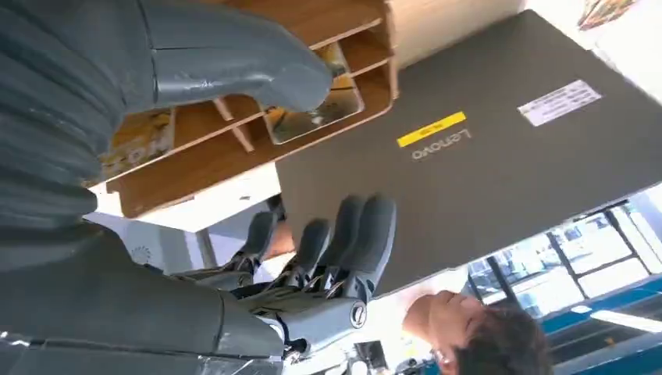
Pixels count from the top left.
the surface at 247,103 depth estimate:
0.194 metres
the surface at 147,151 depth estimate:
0.159 metres
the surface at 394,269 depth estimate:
0.300 metres
